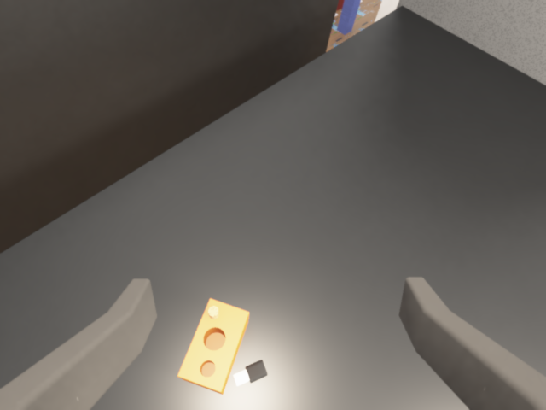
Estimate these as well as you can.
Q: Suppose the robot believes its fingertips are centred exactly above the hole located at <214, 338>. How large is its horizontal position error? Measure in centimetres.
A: Approx. 5 centimeters
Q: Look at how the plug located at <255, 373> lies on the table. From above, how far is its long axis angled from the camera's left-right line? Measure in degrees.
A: Approx. 23 degrees
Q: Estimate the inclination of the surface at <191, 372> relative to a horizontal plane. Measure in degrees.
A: Approx. 0 degrees
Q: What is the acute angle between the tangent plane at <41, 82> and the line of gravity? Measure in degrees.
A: Approx. 0 degrees
